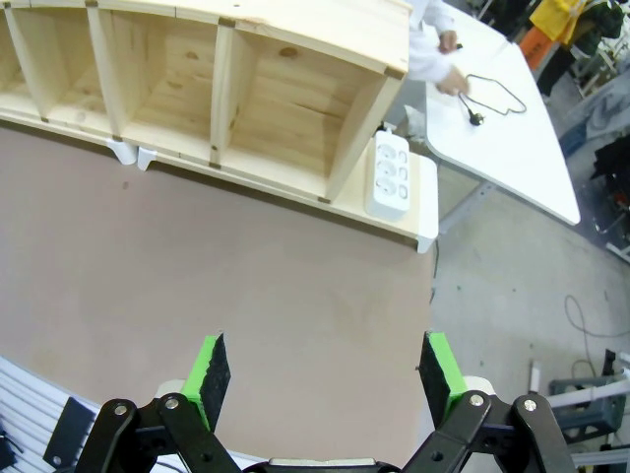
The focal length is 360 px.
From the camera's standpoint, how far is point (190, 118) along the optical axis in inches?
22.65

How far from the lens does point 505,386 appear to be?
161.1 cm

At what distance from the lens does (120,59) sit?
425mm

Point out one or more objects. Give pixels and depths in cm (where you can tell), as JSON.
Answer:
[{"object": "white power strip", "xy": [391, 176], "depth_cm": 61.3}, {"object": "white bench", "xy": [527, 159], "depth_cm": 96.7}, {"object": "cable", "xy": [494, 78]}, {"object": "small black plug", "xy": [477, 118], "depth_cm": 93.1}]

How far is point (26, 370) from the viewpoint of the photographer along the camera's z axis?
398 millimetres

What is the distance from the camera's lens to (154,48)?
51.2 cm

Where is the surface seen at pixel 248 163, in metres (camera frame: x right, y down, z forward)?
(-0.111, -0.132, 0.569)

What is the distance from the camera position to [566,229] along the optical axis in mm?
2361

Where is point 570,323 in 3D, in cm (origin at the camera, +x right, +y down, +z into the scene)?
(173.5, 54.4, 194.7)

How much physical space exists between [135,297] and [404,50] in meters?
0.505

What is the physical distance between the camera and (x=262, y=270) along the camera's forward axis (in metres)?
0.570

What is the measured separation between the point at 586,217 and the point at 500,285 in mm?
1580

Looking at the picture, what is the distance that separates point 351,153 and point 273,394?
1.199 feet

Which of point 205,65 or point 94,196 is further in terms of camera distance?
point 205,65

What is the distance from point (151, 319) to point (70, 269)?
0.165m

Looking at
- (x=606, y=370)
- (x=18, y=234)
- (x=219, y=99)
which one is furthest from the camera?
(x=606, y=370)

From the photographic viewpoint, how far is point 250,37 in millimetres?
429

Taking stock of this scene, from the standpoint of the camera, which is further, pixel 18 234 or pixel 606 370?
pixel 606 370
